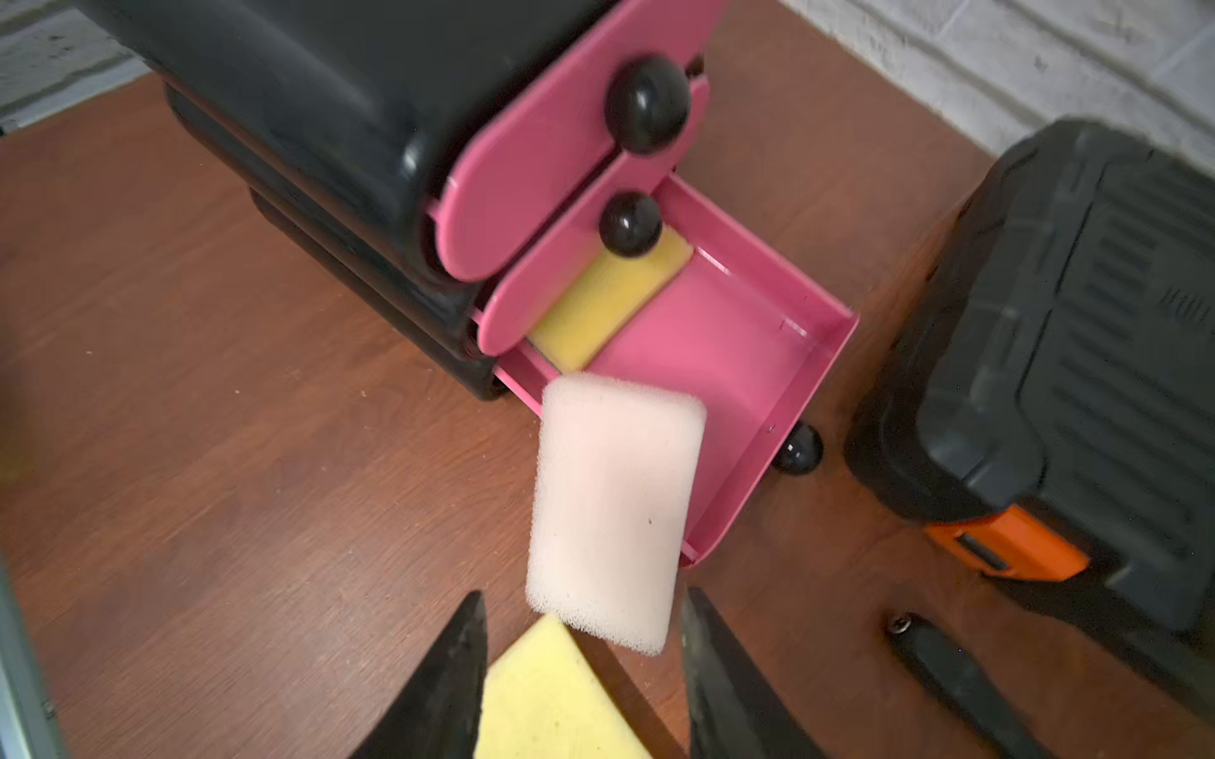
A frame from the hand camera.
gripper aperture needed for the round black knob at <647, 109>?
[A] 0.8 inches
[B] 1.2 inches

B

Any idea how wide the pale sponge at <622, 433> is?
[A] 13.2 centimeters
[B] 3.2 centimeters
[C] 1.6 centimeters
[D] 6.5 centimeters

D

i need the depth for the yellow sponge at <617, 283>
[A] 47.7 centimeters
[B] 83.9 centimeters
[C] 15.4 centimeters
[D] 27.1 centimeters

D

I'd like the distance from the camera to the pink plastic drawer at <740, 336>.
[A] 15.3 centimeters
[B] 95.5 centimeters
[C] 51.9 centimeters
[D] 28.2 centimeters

D

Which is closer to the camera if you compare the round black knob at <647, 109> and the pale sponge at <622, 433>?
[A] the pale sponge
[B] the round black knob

B

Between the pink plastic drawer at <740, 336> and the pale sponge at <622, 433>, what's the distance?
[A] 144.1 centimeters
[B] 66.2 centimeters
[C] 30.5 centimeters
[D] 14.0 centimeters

D

